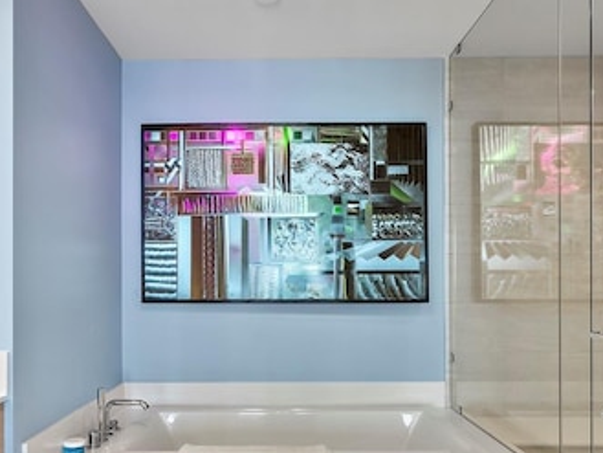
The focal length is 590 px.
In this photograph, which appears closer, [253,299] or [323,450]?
[323,450]

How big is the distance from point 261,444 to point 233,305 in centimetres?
78

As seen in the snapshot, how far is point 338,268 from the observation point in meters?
3.29

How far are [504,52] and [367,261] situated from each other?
125 cm

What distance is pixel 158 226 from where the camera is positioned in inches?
130

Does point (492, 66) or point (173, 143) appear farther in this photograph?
point (173, 143)

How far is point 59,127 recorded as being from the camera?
7.96ft

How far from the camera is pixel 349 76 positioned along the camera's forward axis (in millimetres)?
3431

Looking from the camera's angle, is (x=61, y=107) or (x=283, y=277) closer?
(x=61, y=107)

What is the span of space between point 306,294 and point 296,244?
284 mm

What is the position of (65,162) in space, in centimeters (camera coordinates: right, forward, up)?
(-100, 247, 27)

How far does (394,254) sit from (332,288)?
40 cm

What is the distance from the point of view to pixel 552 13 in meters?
2.24

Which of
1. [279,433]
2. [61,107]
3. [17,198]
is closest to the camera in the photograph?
[17,198]

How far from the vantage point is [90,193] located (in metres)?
2.79

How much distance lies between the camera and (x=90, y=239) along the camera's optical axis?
2788mm

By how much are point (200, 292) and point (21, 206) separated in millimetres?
1396

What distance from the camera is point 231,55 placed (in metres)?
3.35

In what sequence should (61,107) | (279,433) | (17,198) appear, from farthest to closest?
(279,433), (61,107), (17,198)

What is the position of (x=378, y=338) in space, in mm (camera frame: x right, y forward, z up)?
(432, 3311, -640)

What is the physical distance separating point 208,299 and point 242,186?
669 millimetres

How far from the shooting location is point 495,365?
8.80 ft

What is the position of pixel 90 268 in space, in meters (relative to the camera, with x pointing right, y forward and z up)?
(-1.02, 2.78, -0.21)
